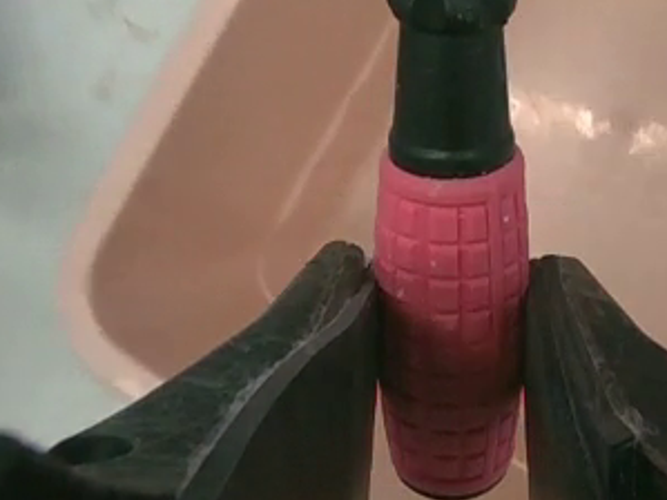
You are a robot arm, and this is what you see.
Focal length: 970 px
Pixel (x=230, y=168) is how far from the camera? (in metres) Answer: Looks like 0.327 m.
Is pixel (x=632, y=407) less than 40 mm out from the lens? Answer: no
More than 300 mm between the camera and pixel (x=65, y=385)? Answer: yes
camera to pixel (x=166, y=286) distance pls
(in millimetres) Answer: 319 mm.
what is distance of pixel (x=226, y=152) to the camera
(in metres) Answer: It's 0.318 m away.
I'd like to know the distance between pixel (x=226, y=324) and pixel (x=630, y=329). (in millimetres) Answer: Around 249 mm.
